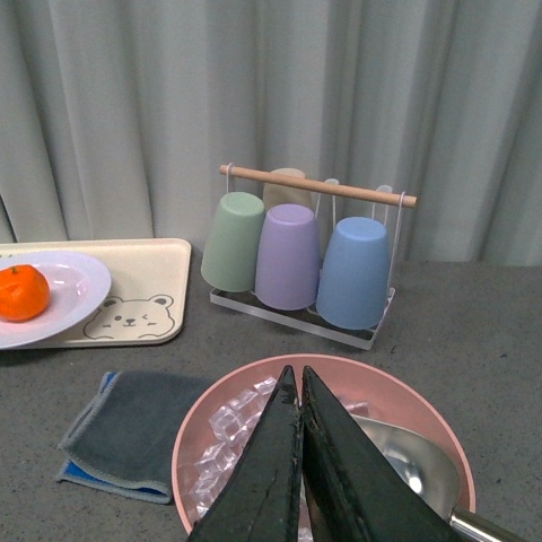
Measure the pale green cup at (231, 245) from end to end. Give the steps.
True size ≈ 12.3 cm
Edges: (225, 291), (240, 193)
Apparent size = sqrt((240 - 225)^2 + (291 - 193)^2) = 99 px
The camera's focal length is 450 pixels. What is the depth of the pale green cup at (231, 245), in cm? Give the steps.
Distance = focal length * true size / apparent size = 450 * 12.3 / 99 = 55.9 cm
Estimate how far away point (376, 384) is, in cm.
36.8
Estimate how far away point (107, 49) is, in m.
0.586
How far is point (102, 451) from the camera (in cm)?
41.2
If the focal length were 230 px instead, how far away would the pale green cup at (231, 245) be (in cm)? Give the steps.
Distance = focal length * true size / apparent size = 230 * 12.3 / 99 = 28.6 cm
